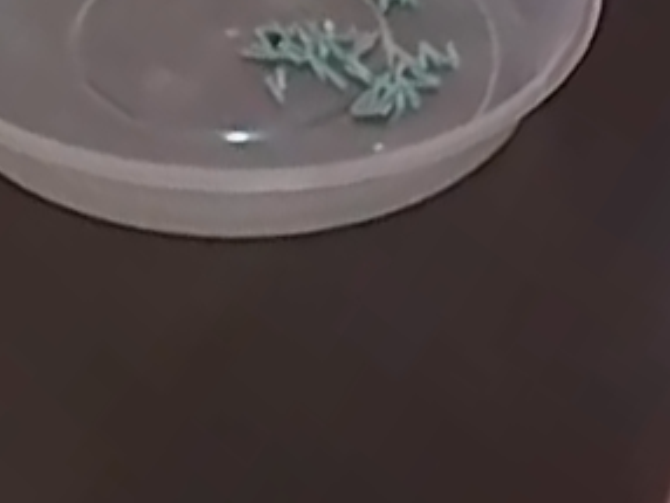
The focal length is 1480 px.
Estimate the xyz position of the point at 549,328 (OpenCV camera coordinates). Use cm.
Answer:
(6.0, 2.2, 42.8)

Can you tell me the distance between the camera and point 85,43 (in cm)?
50.9

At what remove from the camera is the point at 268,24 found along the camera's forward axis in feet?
1.695

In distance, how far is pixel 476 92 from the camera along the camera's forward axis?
49.0 centimetres

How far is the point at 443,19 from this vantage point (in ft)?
1.733

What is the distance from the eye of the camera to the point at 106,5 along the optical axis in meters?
0.521

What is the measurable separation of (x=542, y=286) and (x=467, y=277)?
2.2cm

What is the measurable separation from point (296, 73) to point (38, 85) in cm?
8.8

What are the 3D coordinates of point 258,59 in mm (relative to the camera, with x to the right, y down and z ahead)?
(-26, -66, 505)

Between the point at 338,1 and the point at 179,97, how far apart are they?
7.8 cm

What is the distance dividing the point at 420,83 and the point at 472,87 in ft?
0.056

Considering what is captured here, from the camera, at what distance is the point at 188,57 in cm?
50.5

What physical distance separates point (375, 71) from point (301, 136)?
0.039 meters

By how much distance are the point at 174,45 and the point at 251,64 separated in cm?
2.9

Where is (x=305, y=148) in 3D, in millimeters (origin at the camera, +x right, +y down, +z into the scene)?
(-9, -33, 478)

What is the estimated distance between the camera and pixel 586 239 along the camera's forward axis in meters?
0.434

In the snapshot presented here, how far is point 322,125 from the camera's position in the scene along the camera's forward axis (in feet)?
1.593

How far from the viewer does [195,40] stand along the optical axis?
1.677 feet
